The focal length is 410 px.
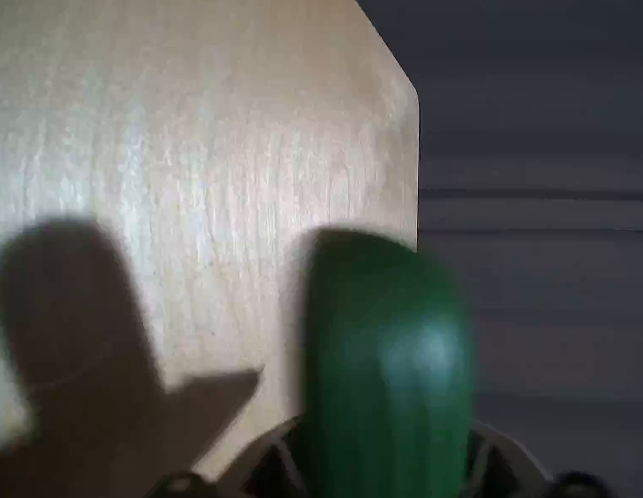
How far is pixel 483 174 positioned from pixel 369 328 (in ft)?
2.919

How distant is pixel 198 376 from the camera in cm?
11.4

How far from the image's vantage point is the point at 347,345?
0.066 metres

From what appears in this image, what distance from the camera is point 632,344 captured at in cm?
77.9

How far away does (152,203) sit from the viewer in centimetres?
10.0

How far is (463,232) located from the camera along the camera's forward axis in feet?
2.948

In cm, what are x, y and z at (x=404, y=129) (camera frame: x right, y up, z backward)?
(6.3, 9.4, -31.7)

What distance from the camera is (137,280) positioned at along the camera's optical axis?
3.79 inches

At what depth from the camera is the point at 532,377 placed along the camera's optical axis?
88.3 cm

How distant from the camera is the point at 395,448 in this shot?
66 mm

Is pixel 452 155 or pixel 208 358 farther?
pixel 452 155

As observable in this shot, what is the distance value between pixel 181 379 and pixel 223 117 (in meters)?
0.074

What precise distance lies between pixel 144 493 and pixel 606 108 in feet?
3.216

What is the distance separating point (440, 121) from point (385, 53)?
688mm

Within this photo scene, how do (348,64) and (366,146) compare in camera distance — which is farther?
(366,146)

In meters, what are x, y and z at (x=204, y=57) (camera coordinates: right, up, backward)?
(-0.032, 0.052, -0.114)

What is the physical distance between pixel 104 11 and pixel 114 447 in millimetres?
93

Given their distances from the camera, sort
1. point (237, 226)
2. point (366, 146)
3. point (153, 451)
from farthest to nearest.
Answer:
point (366, 146) > point (237, 226) > point (153, 451)

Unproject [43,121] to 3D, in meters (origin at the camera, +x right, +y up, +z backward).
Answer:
(-0.051, 0.024, -0.075)

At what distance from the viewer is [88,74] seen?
8.3 centimetres

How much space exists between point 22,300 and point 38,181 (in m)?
0.021

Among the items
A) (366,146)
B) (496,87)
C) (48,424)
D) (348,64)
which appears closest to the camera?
(48,424)

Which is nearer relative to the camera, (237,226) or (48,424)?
(48,424)
